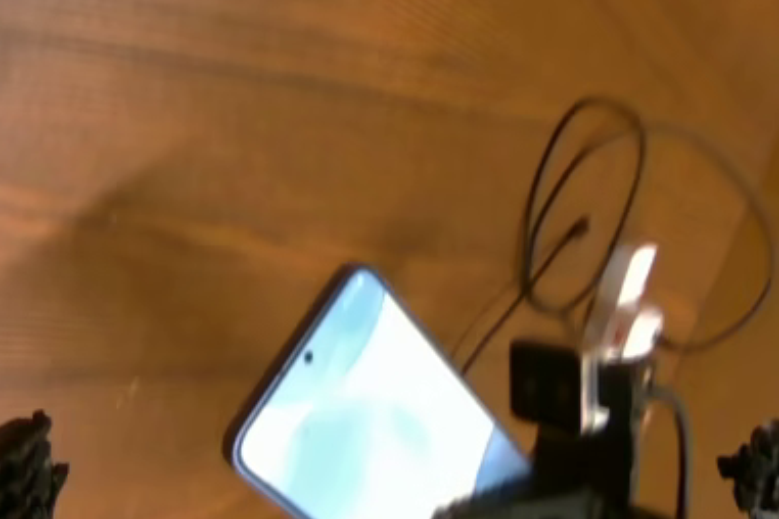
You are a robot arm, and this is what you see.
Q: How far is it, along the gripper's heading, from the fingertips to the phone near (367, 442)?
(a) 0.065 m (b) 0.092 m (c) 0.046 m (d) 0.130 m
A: b
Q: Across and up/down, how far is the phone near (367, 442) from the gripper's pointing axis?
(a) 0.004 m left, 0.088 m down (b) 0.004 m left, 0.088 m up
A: a
